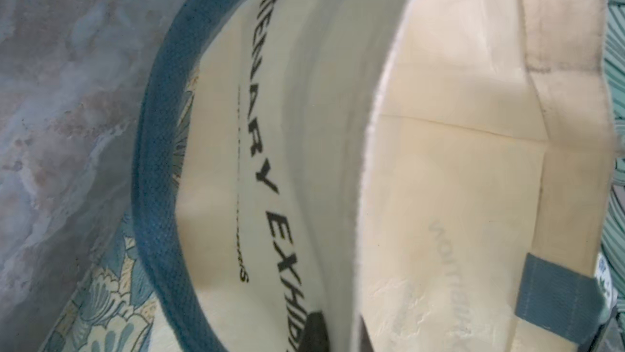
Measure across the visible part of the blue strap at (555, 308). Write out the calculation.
Actual size ~ 4.2 cm
Opposite edges: (547, 330), (570, 270)
Size in the image = sqrt((570 - 547)**2 + (330 - 270)**2) = 64 px
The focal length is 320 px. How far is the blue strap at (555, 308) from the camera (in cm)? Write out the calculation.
Distance from the camera = focal length * actual size / size in the image = 320 * 4.2 / 64 = 21.0 cm
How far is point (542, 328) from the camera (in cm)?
22.3
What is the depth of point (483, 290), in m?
0.24
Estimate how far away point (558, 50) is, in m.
0.18
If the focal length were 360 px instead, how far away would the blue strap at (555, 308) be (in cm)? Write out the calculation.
Distance from the camera = focal length * actual size / size in the image = 360 * 4.2 / 64 = 23.6 cm
